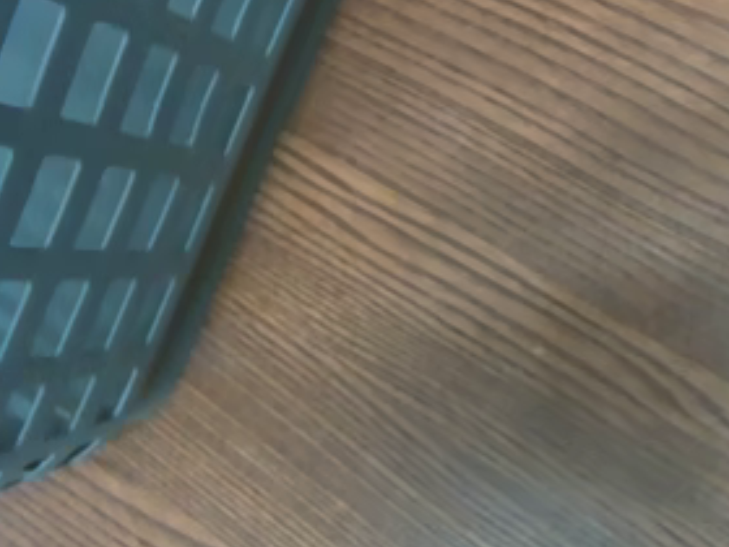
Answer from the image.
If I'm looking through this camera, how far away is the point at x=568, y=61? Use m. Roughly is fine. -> About 0.30m from the camera.
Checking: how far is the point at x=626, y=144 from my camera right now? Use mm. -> Approximately 291mm.
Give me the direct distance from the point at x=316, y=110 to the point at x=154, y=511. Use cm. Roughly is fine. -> 18cm or so.
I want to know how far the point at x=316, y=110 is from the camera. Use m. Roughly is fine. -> Roughly 0.35m.
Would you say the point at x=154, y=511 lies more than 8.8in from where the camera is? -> Yes
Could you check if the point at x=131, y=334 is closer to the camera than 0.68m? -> Yes
